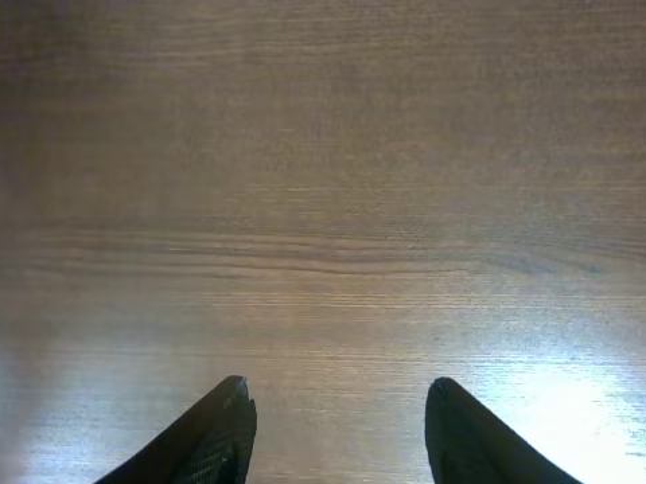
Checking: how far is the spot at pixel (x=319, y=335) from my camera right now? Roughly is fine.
36 centimetres

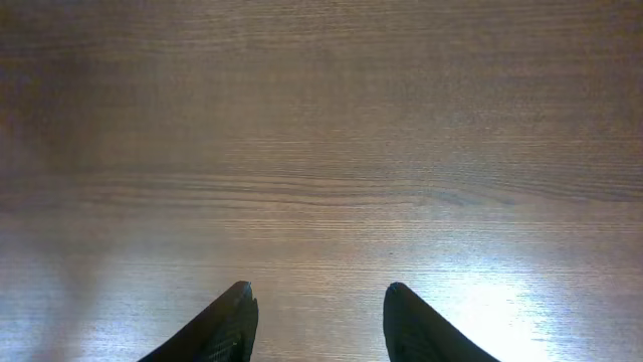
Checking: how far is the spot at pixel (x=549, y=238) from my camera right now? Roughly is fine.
35 centimetres

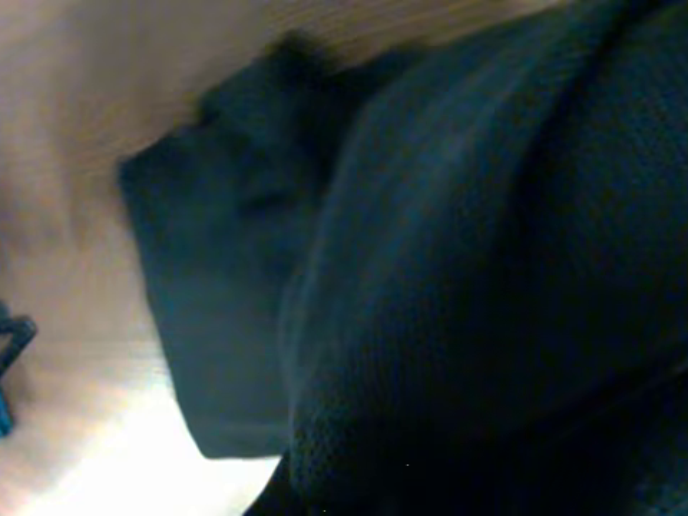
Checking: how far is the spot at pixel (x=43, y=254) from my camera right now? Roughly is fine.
40 centimetres

